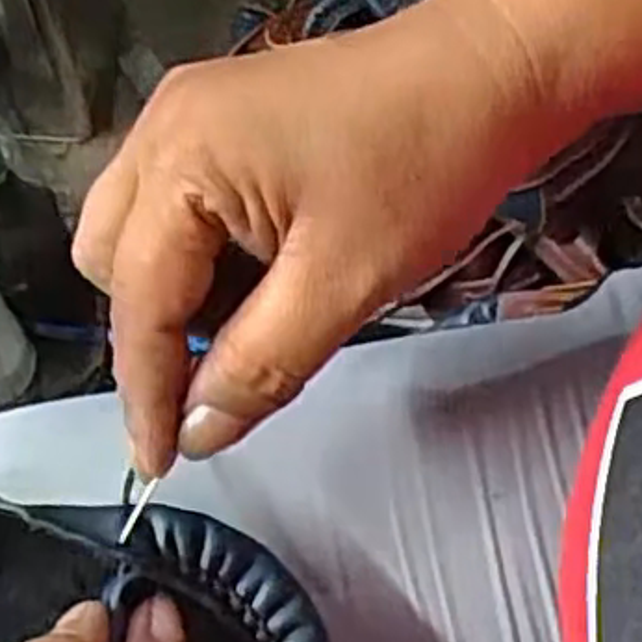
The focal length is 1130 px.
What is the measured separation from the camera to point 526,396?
1.058 feet

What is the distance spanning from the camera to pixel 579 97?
10.10 inches

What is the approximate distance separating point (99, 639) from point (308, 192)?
0.108m

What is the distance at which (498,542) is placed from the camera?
1.009 feet

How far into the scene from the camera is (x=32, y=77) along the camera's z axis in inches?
35.05

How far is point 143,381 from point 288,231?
0.048 m

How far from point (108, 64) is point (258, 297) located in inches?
29.87

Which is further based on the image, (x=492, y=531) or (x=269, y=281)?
(x=492, y=531)

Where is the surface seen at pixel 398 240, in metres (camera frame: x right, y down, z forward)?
(0.017, -0.017, 0.245)

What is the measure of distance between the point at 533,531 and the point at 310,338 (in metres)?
0.099

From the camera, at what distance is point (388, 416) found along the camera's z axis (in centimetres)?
32.2

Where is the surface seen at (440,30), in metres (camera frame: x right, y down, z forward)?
(0.027, -0.065, 0.255)

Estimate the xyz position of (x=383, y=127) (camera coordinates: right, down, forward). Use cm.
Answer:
(1.3, -4.1, 23.9)

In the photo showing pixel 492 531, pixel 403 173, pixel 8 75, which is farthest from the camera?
pixel 8 75

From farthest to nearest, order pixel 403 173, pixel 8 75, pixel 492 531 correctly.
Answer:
pixel 8 75 → pixel 492 531 → pixel 403 173

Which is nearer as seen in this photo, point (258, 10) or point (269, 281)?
point (269, 281)

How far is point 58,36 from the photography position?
856 millimetres

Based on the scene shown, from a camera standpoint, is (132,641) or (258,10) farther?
(258,10)

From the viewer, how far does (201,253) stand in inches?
9.85

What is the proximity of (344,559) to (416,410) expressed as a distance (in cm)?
4.6

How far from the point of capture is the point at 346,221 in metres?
0.242

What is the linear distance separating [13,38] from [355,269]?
0.697 m

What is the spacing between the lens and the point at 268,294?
9.93 inches
